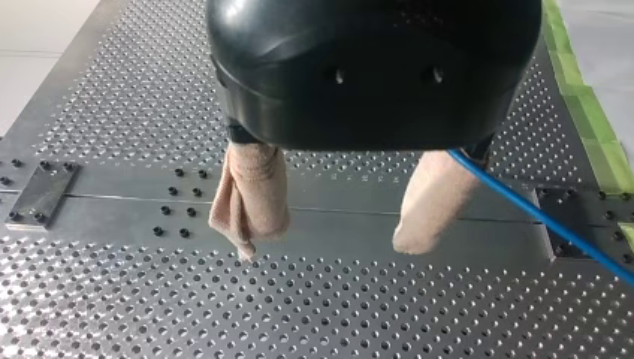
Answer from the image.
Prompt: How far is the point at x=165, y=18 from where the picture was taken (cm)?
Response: 80.4 centimetres.

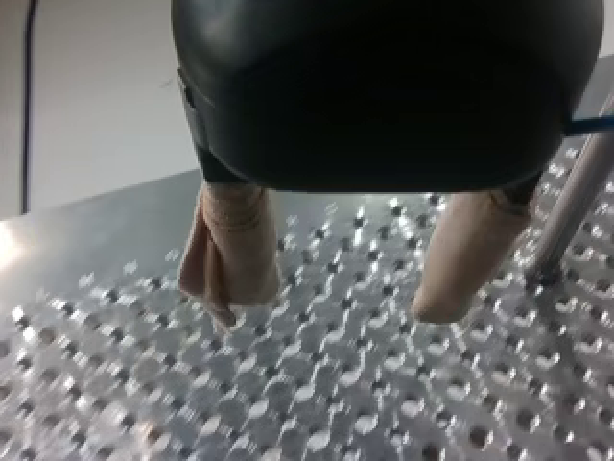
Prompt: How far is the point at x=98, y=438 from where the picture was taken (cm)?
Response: 23.0 centimetres.

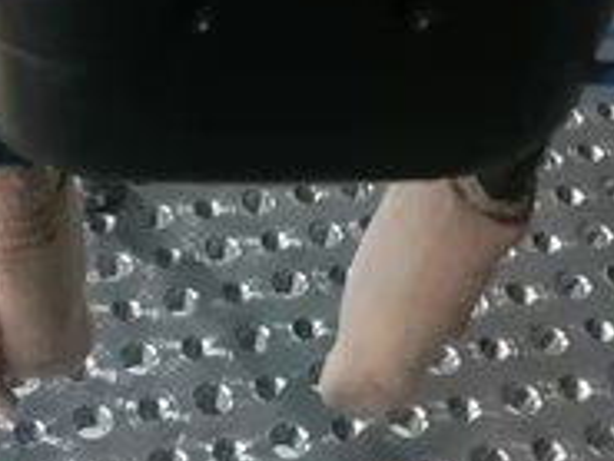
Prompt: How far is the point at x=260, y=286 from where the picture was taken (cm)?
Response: 25.1 centimetres.

